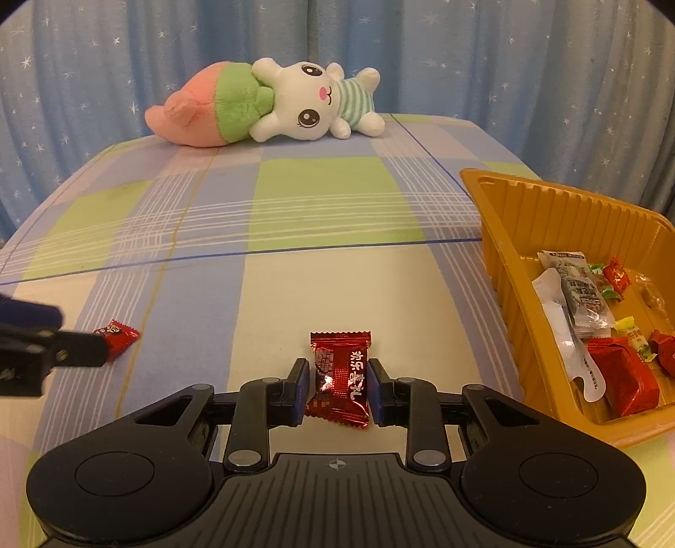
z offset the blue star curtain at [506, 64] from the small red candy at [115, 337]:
34.7 centimetres
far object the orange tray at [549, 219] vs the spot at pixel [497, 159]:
the spot at pixel [497, 159]
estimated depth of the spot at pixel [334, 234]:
25.6 centimetres
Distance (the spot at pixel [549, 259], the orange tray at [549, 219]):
3.5 centimetres
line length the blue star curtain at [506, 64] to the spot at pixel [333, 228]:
68.3 centimetres
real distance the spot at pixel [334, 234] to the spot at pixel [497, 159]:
30.4 centimetres
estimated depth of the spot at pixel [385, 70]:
54.5 centimetres
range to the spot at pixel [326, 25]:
43.9 centimetres
